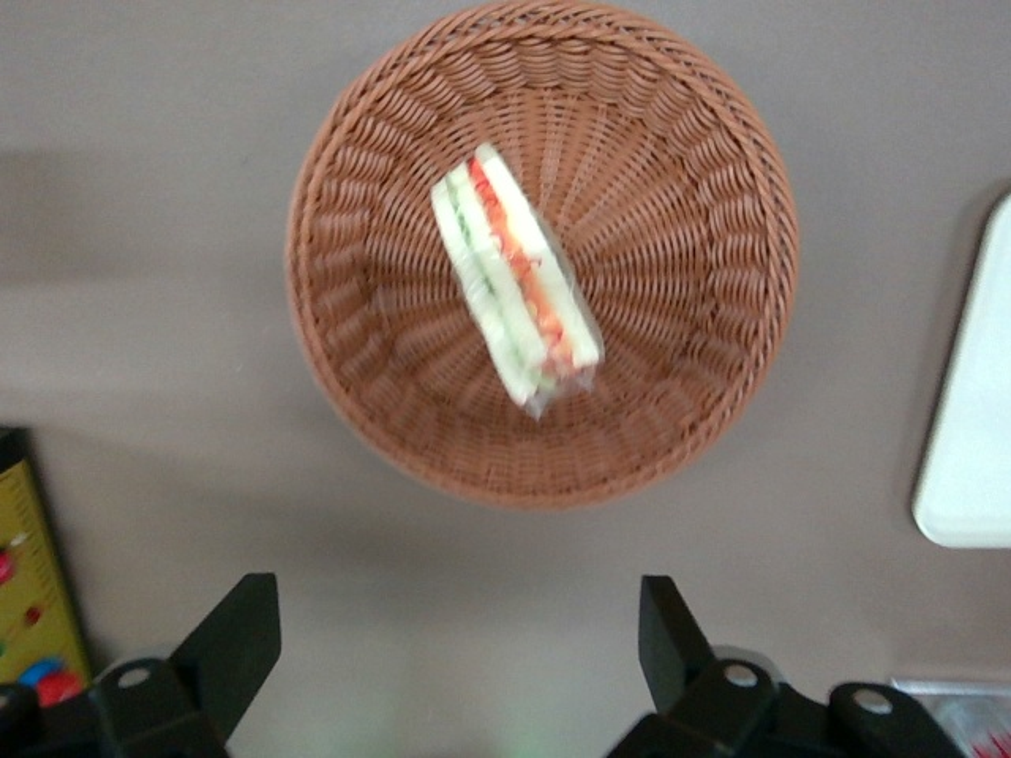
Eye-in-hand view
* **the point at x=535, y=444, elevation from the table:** 2.0cm
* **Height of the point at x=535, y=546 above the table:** 0.0cm
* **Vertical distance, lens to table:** 40.2cm
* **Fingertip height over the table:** 27.0cm
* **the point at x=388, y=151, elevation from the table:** 2.2cm
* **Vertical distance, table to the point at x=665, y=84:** 4.5cm
